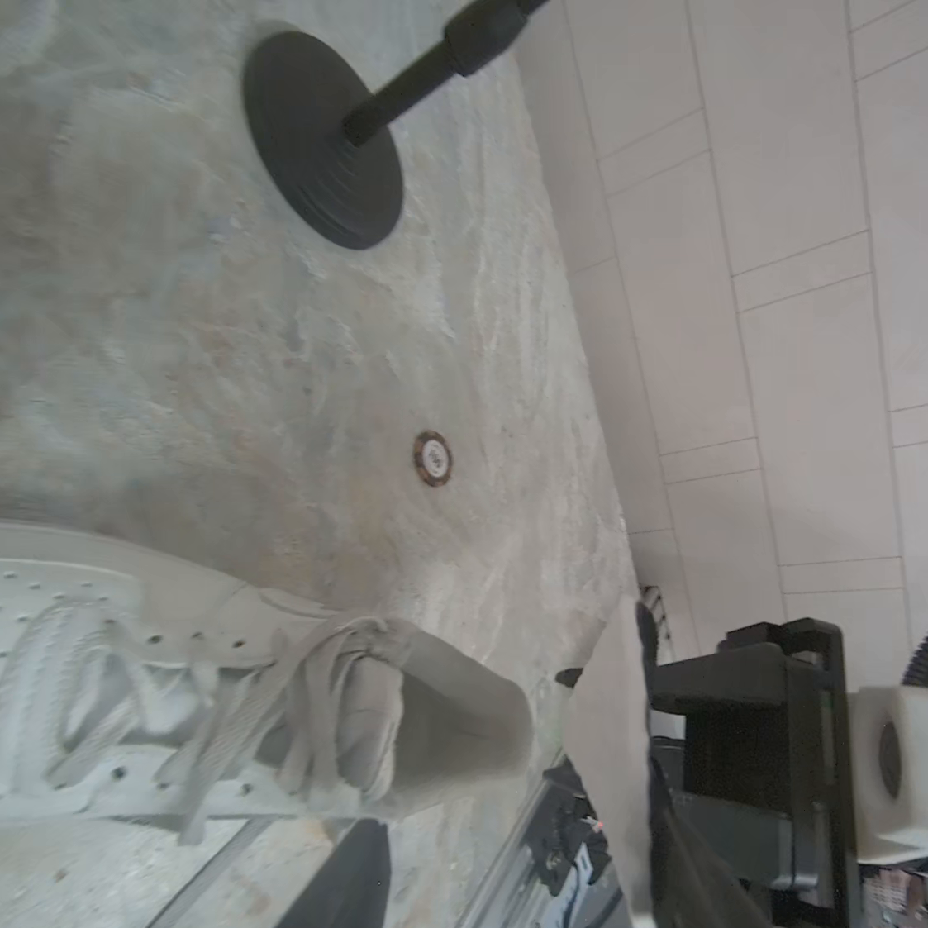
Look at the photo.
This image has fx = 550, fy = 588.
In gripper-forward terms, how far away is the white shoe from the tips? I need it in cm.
5.9 centimeters
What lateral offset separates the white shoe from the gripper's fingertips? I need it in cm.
Left: 14.7 centimeters
